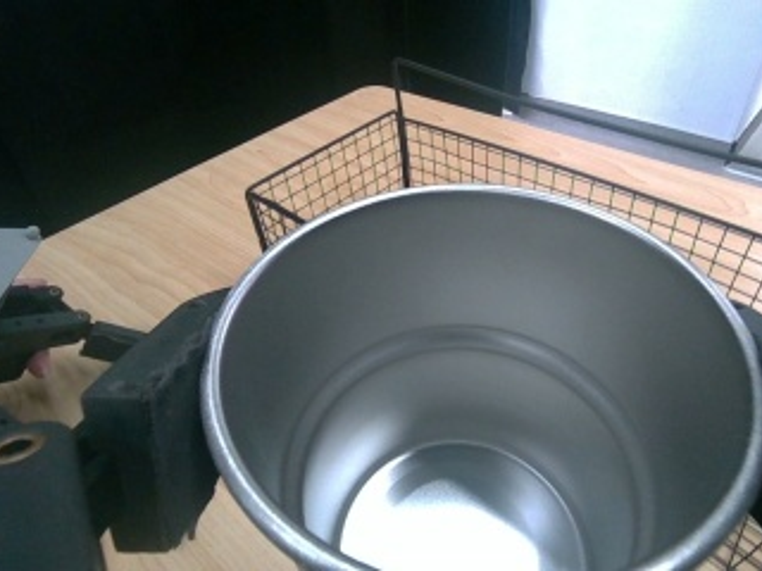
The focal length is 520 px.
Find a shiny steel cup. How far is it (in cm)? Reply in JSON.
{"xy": [486, 405], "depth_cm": 12.2}
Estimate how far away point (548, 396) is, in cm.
11.3
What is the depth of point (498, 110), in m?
1.477
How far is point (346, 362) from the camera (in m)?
0.107
